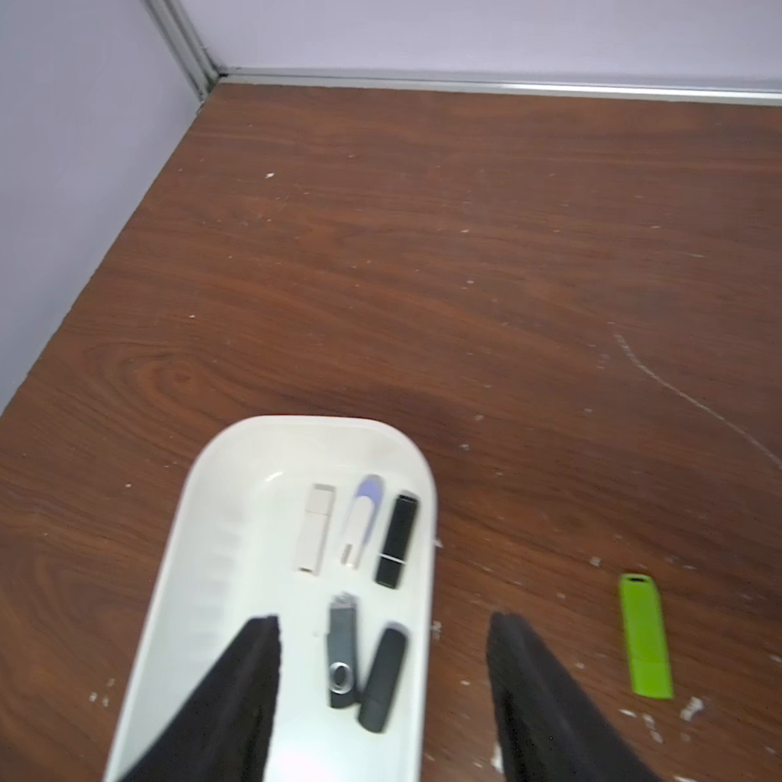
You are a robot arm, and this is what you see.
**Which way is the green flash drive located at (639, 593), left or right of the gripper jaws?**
To bring the tool in line with the green flash drive located at (639, 593), nudge it right.

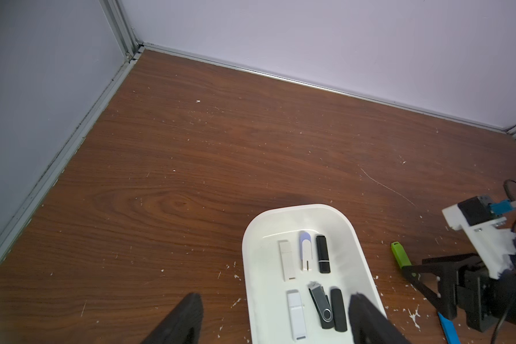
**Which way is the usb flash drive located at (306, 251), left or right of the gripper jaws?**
To bring the tool in line with the usb flash drive located at (306, 251), nudge it right.

